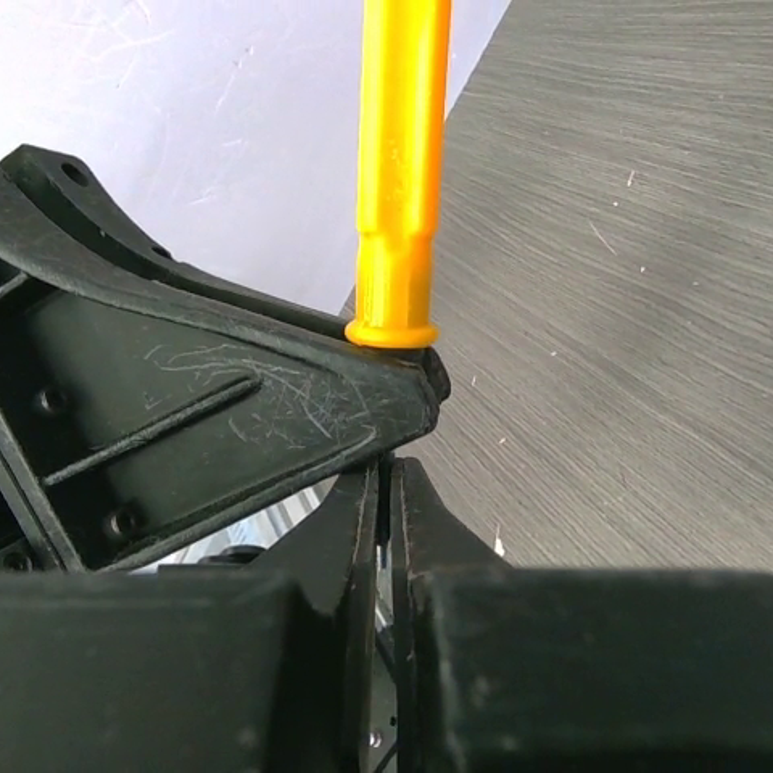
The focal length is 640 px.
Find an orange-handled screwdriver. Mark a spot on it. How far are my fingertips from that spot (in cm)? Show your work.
Where the fingertips would meet: pixel (384, 469), depth ≈ 14.9 cm
Orange-handled screwdriver: pixel (405, 31), depth ≈ 10.8 cm
Ahead = object depth - fingertip depth = 10.8 - 14.9 = -4.1 cm
Right of the fingertips ≈ 0.4 cm
Down from the fingertips ≈ -8.0 cm
Straight-line distance = √(ahead² + right² + down²) = √((-4.1)² + 0.4² + (-8.0)²) = 9.0 cm
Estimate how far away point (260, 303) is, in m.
0.15
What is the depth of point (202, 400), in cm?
12.8
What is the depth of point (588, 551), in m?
0.34
